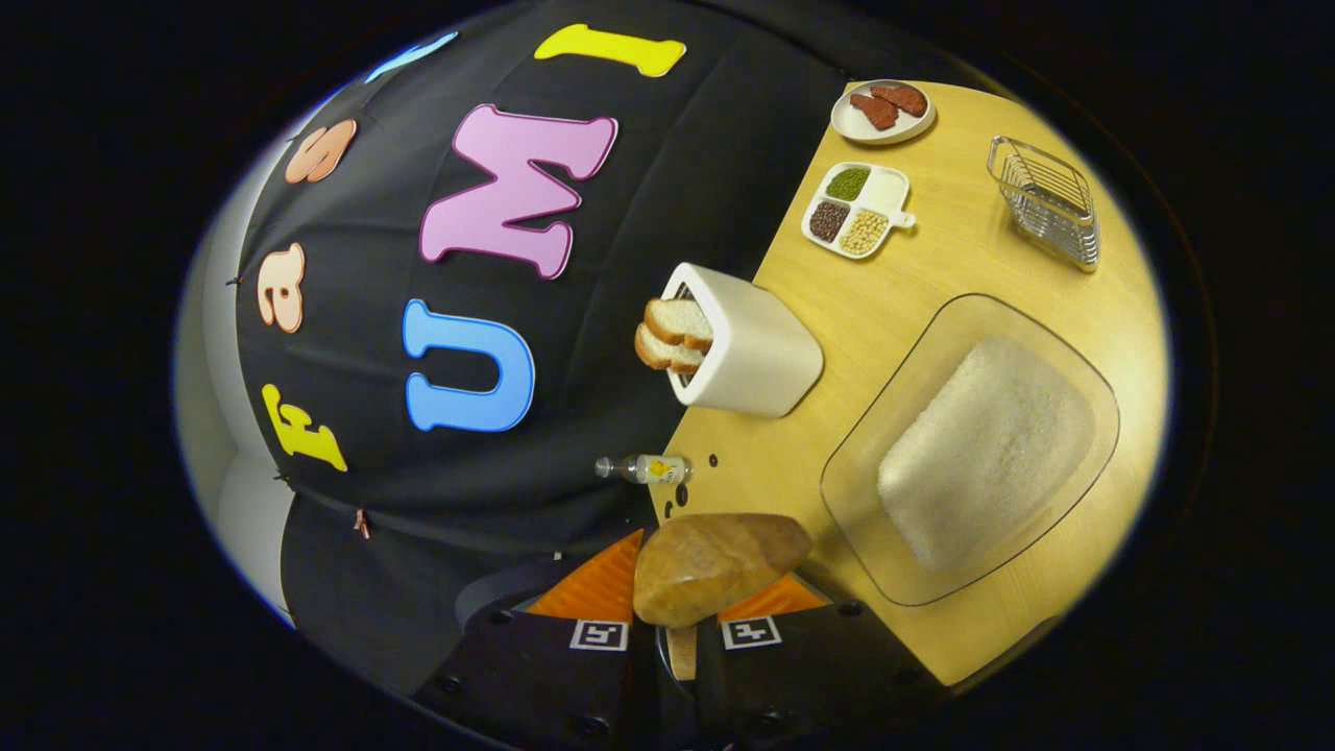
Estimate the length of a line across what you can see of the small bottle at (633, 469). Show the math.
Actual size ≈ 18.3 cm
Endpoints: (595, 469), (692, 469)
Apparent size = 692 − 595 = 97 px
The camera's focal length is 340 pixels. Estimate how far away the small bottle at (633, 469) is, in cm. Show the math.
Distance = focal length × actual size ÷ apparent size = 340 × 18.3 ÷ 97 = 64.1 cm
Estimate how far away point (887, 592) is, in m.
0.236
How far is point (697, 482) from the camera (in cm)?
63.2
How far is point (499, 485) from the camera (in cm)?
71.7
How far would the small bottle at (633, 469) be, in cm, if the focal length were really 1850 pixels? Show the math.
Distance = focal length × actual size ÷ apparent size = 1850 × 18.3 ÷ 97 = 349.0 cm
